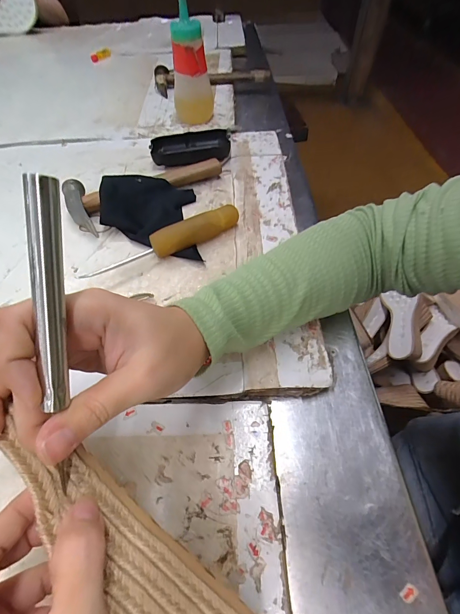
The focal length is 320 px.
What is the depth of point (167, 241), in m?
0.33
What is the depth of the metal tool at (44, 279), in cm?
13.5
